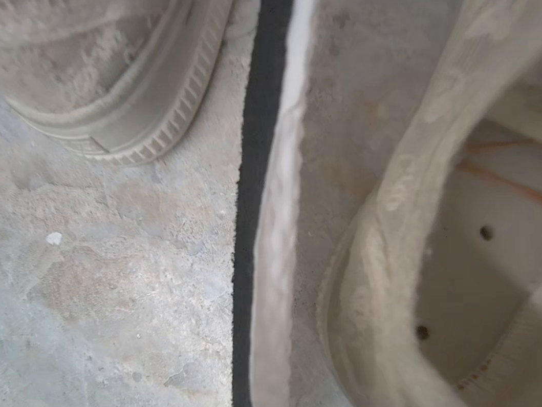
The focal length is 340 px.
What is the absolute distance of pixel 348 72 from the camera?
0.164 metres

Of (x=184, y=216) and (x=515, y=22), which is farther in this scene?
(x=184, y=216)

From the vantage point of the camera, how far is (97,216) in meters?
0.180

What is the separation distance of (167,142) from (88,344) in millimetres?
106

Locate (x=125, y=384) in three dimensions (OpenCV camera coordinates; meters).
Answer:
(-0.074, 0.085, 0.167)

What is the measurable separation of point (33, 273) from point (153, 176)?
85 millimetres

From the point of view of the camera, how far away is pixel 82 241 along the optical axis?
0.180m

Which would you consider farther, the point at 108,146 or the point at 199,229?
the point at 199,229

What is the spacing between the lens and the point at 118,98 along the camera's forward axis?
13.0 centimetres

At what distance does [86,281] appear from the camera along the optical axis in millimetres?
177

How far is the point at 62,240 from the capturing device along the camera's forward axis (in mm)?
183

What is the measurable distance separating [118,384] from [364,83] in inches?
7.12

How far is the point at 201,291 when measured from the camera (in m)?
0.165

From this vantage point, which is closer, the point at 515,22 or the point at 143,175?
the point at 515,22

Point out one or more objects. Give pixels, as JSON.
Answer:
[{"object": "empty shoe", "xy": [377, 228]}, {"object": "insole", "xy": [273, 175]}]

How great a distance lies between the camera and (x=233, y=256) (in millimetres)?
161

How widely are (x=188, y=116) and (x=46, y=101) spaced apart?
0.057m

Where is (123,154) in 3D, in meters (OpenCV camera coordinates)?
(-0.066, -0.020, 0.156)
